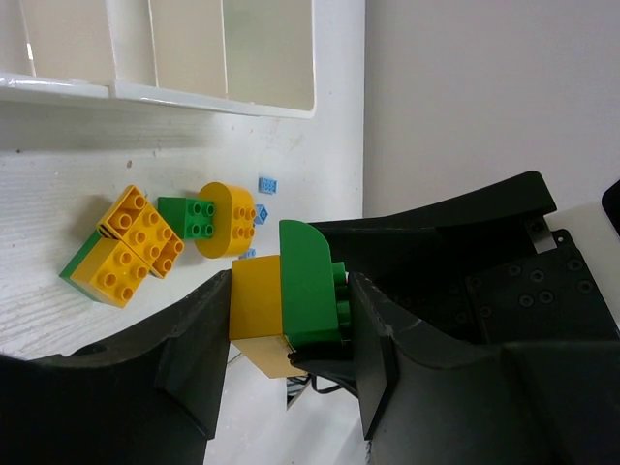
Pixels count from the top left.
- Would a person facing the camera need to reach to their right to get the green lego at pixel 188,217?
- yes
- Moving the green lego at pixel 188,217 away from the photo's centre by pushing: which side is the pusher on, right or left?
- right
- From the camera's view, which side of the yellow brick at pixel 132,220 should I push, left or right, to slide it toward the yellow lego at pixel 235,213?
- left
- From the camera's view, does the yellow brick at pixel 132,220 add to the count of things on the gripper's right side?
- no
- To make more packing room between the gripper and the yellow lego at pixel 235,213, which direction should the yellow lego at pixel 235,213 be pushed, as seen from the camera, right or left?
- left
